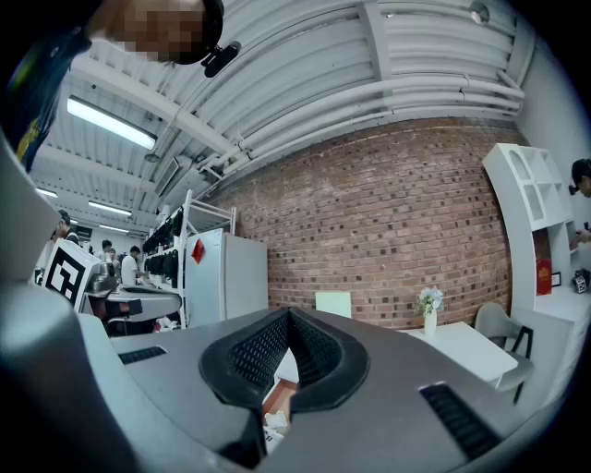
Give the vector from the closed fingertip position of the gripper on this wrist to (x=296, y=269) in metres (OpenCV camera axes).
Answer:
(0.022, 0.241, 1.106)

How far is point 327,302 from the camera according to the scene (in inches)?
36.14

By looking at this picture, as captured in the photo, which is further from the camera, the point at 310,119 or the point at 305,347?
the point at 310,119

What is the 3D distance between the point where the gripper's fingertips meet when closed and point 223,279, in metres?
0.882

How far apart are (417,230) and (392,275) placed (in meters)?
0.376

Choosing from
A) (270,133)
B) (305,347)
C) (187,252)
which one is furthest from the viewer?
(270,133)

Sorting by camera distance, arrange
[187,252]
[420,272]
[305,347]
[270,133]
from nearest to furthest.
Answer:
[305,347] < [420,272] < [187,252] < [270,133]

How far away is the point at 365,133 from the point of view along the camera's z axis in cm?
110.5

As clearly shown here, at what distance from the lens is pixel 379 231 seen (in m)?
0.951

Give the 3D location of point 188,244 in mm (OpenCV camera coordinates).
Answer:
(-903, 71, 1022)

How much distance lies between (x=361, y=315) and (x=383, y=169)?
3.860 ft

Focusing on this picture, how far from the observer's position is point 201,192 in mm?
2050

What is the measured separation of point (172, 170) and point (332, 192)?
2265 mm

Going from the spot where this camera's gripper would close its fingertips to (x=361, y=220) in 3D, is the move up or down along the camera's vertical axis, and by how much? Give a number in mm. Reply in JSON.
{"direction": "up", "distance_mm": 175}

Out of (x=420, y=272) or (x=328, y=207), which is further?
(x=328, y=207)

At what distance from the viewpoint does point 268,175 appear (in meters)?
1.574

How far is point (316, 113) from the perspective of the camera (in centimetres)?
107.5

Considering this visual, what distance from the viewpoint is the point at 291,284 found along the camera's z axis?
3.974 feet

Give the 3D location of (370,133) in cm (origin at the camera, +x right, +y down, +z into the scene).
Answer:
(73.0, -99.2, 107.8)

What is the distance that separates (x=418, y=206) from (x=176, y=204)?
3.625 meters

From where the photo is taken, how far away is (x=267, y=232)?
1.433 metres

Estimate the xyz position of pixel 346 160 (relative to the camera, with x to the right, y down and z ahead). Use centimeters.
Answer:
(47.5, -69.8, 115.6)

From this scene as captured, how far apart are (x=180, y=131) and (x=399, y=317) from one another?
295.9 cm

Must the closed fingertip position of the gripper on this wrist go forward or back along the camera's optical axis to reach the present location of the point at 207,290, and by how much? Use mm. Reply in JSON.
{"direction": "forward", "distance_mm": 716}

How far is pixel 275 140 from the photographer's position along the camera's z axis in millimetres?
1250

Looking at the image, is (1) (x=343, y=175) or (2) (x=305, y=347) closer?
(2) (x=305, y=347)

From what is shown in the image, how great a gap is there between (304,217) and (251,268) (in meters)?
0.635
